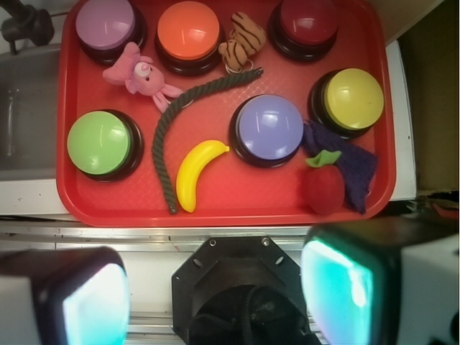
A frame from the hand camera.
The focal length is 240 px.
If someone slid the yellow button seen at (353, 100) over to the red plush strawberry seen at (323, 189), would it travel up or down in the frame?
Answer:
down
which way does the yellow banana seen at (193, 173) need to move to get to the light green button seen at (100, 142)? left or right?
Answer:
left
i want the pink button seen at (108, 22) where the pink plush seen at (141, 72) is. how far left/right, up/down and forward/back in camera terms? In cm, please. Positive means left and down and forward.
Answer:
(-4.0, 6.1, 0.0)
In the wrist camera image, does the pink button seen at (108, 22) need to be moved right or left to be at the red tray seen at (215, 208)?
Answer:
right
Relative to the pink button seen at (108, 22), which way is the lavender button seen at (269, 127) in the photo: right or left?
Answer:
right
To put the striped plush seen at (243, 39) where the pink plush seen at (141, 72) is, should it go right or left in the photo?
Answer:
left
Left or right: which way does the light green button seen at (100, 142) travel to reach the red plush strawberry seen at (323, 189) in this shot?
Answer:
right
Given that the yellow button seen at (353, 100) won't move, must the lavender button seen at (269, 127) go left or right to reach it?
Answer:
right
